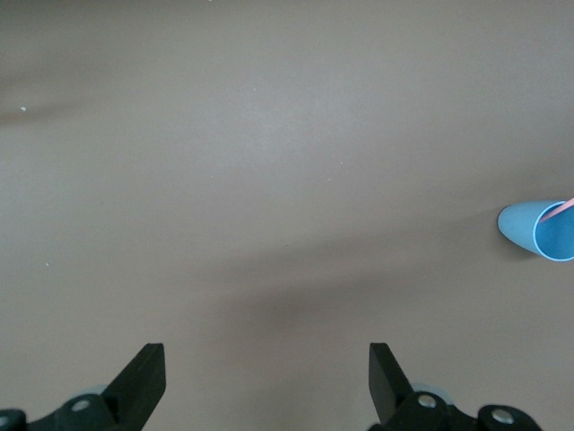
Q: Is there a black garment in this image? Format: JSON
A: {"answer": false}
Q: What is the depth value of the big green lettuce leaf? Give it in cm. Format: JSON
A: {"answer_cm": null}
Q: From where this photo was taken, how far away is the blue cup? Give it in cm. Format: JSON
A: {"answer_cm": 51.5}
